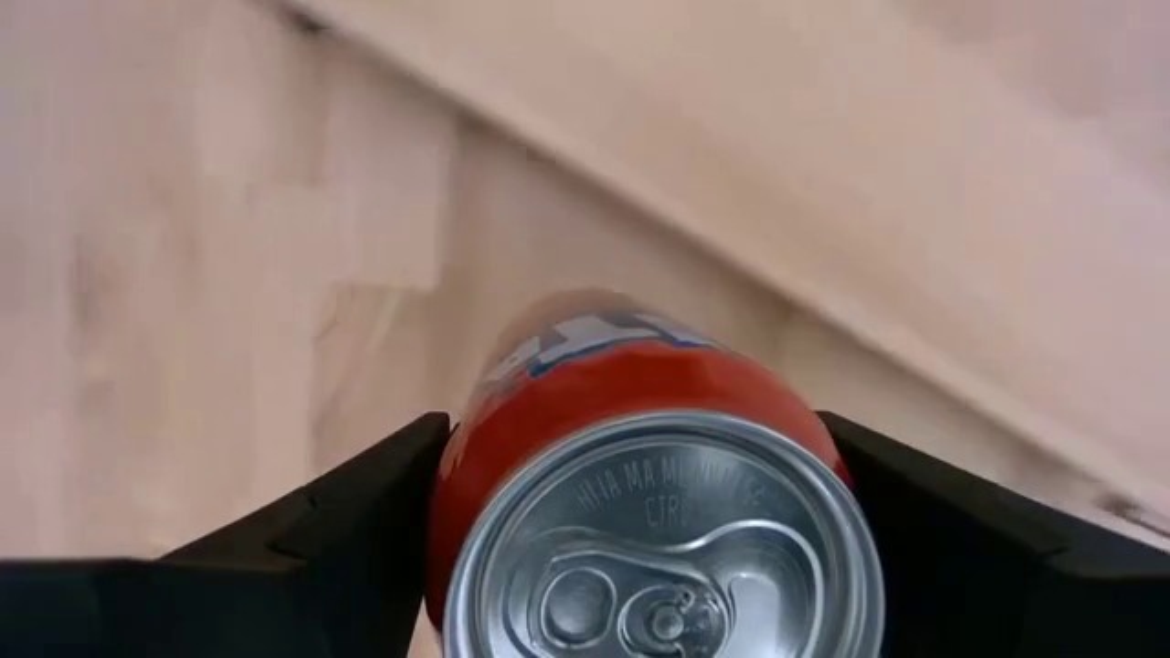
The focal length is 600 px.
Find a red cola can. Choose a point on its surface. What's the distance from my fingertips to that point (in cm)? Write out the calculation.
Where the fingertips would meet: at (637, 433), depth ≈ 10.9 cm
Red cola can: at (651, 532), depth ≈ 7.2 cm
Forward = object depth − fingertip depth = 7.2 − 10.9 = -3.7 cm
Right of the fingertips ≈ -0.2 cm
Down from the fingertips ≈ 0.6 cm
Distance = √(forward² + right² + down²) = √((-3.7)² + (-0.2)² + 0.6²) = 3.8 cm
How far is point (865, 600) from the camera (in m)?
0.073
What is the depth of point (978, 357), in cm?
20.8
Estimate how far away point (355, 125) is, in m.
0.220
